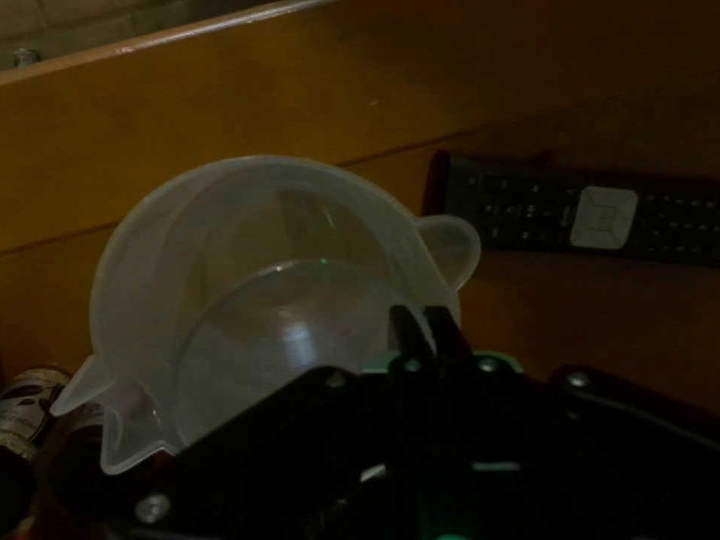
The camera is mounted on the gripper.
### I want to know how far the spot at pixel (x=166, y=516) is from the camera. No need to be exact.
That's 0.08 metres.

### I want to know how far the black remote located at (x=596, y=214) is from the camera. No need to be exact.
That's 0.31 metres.

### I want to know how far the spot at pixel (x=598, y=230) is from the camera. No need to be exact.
That's 0.31 metres.

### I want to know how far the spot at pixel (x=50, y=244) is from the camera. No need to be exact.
That's 0.29 metres.

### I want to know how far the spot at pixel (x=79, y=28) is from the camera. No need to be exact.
That's 1.01 metres.

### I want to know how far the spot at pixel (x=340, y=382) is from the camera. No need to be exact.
That's 0.12 metres.

